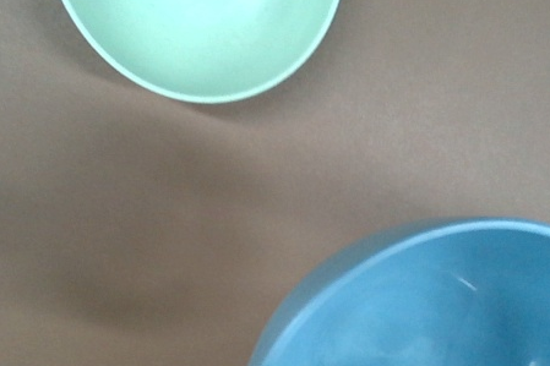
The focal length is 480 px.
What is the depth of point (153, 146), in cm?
28.7
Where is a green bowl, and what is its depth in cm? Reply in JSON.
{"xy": [202, 23], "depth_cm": 26.2}
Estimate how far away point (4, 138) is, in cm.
26.8
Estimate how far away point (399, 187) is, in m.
0.33
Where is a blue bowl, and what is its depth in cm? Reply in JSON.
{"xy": [480, 349], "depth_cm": 18.6}
